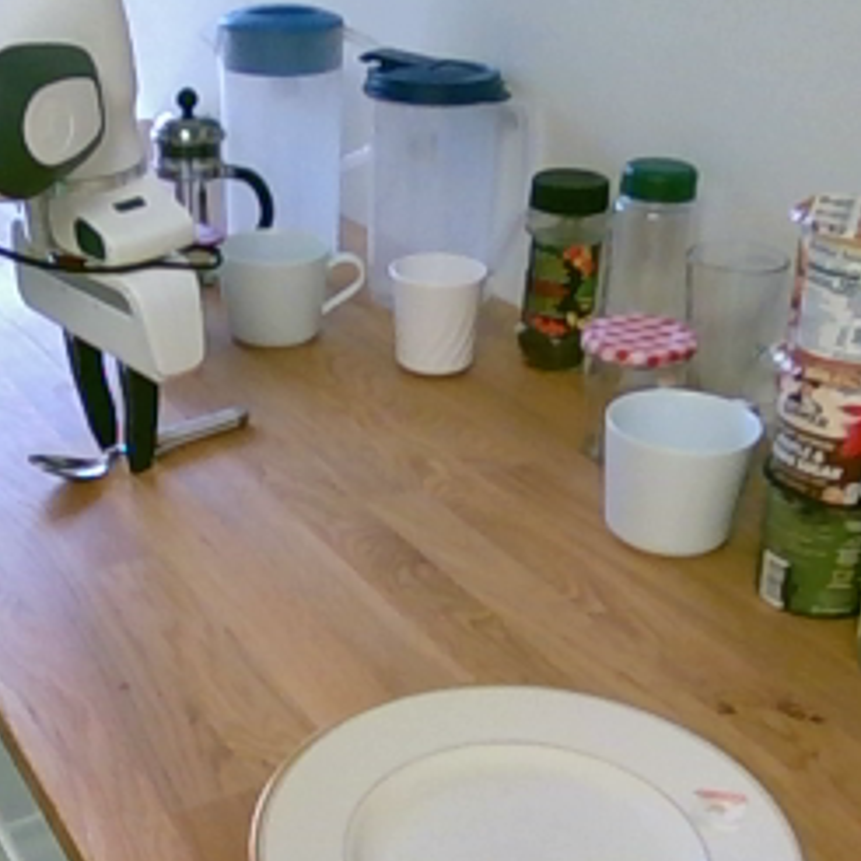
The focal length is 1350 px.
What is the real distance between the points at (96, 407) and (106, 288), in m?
0.129
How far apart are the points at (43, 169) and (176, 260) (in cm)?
11.7
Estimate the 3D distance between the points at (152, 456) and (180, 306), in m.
0.145
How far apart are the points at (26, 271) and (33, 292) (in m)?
0.016
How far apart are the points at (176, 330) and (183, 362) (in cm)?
2.2
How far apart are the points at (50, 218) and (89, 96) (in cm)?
9.7
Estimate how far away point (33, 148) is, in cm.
77.1
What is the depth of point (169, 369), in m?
0.884
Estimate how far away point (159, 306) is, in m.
0.863
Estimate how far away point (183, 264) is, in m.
0.872
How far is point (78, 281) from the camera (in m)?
0.934
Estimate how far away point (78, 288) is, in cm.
93.3
